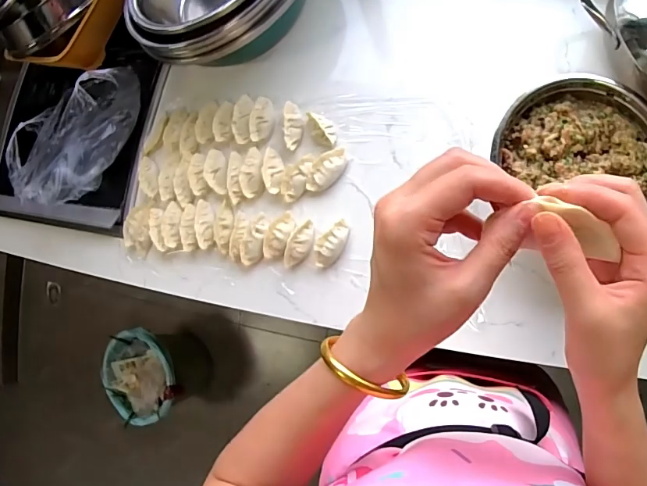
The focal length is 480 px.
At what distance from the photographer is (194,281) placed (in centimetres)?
67.2

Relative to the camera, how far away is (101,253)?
0.72m

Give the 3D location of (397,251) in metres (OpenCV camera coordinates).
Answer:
(0.036, 0.004, 0.232)

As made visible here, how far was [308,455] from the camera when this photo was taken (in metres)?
0.32

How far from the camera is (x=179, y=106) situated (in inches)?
28.60

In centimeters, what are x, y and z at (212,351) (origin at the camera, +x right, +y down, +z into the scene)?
(-34.4, 31.3, 139.9)

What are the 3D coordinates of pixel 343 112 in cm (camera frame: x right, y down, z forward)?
(2.2, -18.0, 64.9)

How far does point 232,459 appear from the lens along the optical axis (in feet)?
1.13

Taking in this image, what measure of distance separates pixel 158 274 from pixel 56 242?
261mm

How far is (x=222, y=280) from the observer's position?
0.66 metres

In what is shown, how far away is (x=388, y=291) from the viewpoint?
0.25 m

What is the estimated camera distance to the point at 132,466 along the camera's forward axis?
5.288 ft

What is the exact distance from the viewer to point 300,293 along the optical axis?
637mm
